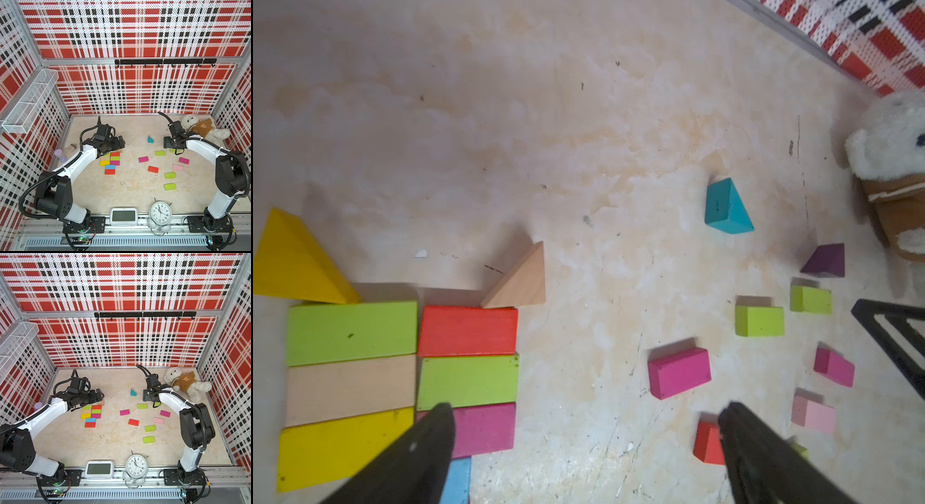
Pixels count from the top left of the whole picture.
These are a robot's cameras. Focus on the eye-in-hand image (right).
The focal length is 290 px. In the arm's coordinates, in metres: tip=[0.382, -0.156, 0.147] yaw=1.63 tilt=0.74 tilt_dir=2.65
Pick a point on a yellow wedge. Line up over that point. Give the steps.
Yellow wedge: at (289, 265)
Spot straight below the gripper: (513, 356)
Gap right in the picture ~ -0.116 m
Gap up in the picture ~ 0.054 m
Picture right, in the arm's axes = (cos(yaw), sin(yaw)) = (cos(1.63), sin(1.63)) = (-0.059, 0.998)
Picture up, in the arm's axes = (-sin(yaw), cos(yaw)) = (-0.998, -0.059)
Move = gap right * picture right + gap up * picture up = -0.116 * (-0.059, 0.998) + 0.054 * (-0.998, -0.059) = (-0.047, -0.119) m
New position = tip + move = (0.382, -0.156) + (-0.047, -0.119) = (0.335, -0.275) m
Distance to move = sqrt((-0.047)**2 + (-0.119)**2) = 0.128 m
Lined up to begin with (within 0.02 m)? 0.128 >= 0.02, so no
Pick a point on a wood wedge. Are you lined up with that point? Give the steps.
Wood wedge: at (522, 281)
Spot straight below the gripper: (513, 356)
Gap right in the picture ~ 0.001 m
Gap up in the picture ~ 0.048 m
Picture right, in the arm's axes = (cos(yaw), sin(yaw)) = (cos(1.63), sin(1.63)) = (-0.059, 0.998)
Picture up, in the arm's axes = (-sin(yaw), cos(yaw)) = (-0.998, -0.059)
Move = gap right * picture right + gap up * picture up = 0.001 * (-0.059, 0.998) + 0.048 * (-0.998, -0.059) = (-0.048, -0.002) m
New position = tip + move = (0.382, -0.156) + (-0.048, -0.002) = (0.334, -0.158) m
Distance to move = sqrt((-0.048)**2 + (-0.002)**2) = 0.048 m
Lined up (within 0.02 m)? 0.048 >= 0.02, so no
